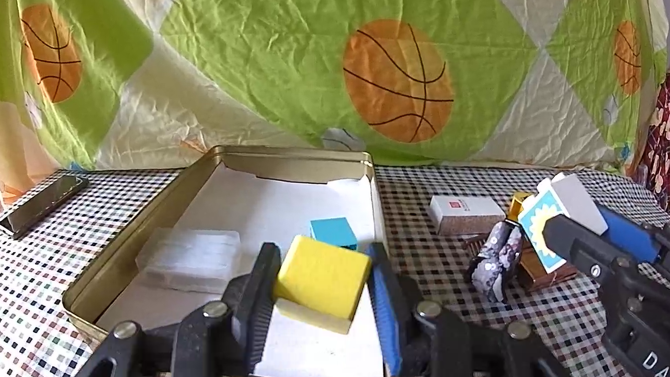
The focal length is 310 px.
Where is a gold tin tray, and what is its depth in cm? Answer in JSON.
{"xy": [85, 300], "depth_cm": 14.5}
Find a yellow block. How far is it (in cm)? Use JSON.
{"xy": [320, 275], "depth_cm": 9.9}
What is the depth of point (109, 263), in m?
0.18
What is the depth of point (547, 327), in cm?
17.1
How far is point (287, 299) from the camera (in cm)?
9.4
